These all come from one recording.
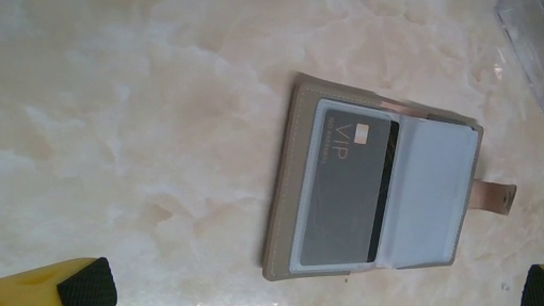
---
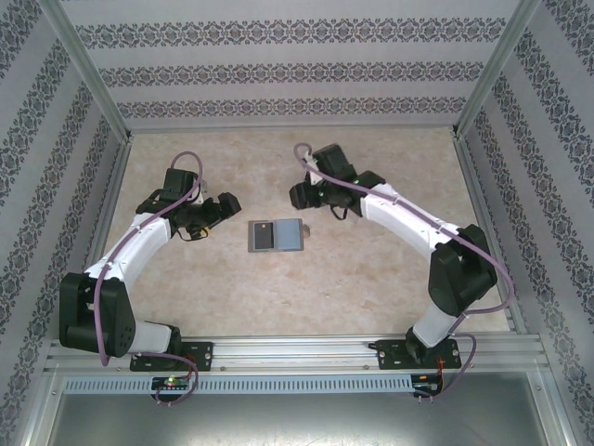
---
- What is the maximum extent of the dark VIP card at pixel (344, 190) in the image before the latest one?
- 8.5 cm.
